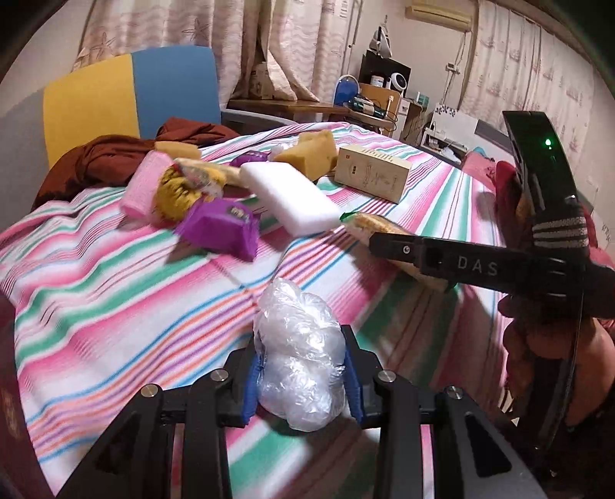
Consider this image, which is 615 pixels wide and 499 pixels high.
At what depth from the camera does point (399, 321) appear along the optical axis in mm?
144

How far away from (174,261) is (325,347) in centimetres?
13.0

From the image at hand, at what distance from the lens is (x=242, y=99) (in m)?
1.018

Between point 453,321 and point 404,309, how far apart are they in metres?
0.044

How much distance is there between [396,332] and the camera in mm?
138

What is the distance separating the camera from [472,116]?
1.738m

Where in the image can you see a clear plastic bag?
(300, 357)

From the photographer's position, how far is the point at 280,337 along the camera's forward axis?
93 millimetres

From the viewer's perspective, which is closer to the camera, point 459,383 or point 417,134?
point 459,383

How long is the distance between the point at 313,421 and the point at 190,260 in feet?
0.450

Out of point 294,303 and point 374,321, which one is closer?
point 294,303

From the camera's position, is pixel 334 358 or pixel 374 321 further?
pixel 374 321

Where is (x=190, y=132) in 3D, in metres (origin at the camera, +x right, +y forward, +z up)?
(-0.198, 0.332, 0.239)

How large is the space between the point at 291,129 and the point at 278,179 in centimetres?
34.6

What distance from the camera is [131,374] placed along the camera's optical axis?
9.5 centimetres

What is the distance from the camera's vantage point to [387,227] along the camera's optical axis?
17.3 centimetres

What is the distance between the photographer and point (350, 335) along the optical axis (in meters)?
0.107

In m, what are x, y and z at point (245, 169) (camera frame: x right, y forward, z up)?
(-0.052, 0.200, 0.091)
